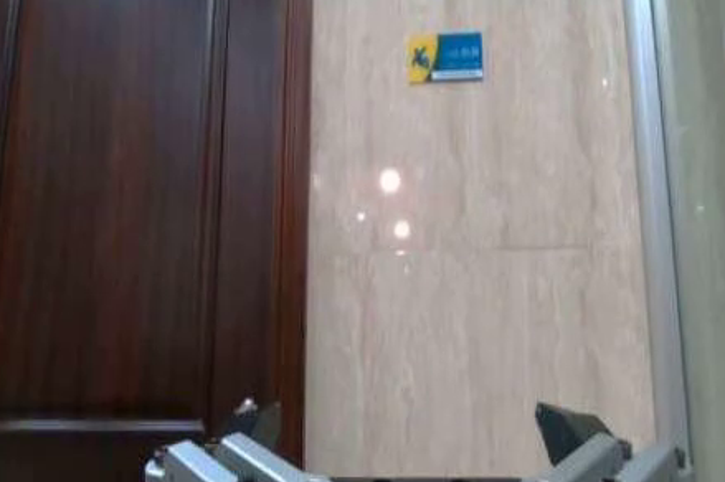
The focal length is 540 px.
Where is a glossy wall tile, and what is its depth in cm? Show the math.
Location: (478, 274)
Opposite edges: (312, 155), (633, 155)
Size in the image = 633 − 312 = 321 px
Real size ≈ 48.4 cm
Depth = focal length × real size ÷ size in the image = 540 × 48.4 ÷ 321 = 81.4 cm
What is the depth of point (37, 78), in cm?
100.0
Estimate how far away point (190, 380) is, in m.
0.89
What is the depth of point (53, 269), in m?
0.94
